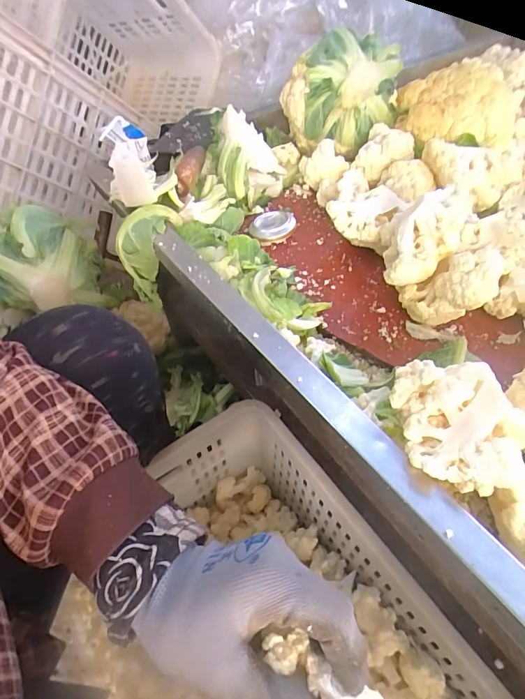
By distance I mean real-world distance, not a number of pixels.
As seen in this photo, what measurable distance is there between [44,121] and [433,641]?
88.3 cm

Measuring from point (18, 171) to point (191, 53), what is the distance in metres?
0.441

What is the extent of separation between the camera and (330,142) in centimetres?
57.0

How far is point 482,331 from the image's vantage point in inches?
17.82

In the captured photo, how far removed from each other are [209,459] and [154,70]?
0.863m

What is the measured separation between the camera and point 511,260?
0.414 m

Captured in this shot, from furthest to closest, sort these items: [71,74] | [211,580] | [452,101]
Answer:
[71,74] > [452,101] > [211,580]

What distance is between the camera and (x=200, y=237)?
52.9 centimetres

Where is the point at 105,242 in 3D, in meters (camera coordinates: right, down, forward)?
(-0.267, -0.182, 0.684)

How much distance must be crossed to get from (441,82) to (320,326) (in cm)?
41.6

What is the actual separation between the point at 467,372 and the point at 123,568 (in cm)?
26.5

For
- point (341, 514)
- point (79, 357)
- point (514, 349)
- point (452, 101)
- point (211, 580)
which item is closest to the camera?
point (211, 580)

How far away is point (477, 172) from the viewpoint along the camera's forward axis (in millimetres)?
516

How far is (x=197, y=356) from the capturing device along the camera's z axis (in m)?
0.863

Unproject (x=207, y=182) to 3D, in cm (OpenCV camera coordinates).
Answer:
(-7.9, -24.0, 57.8)

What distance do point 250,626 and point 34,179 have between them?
0.711 m

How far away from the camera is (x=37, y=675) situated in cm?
27.9

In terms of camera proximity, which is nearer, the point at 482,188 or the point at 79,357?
the point at 79,357

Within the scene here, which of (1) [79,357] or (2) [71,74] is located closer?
(1) [79,357]

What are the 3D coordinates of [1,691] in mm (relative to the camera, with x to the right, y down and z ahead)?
(-138, 181, 213)

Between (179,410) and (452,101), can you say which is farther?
(179,410)

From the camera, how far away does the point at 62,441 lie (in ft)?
0.888

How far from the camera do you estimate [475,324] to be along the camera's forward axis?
454 mm
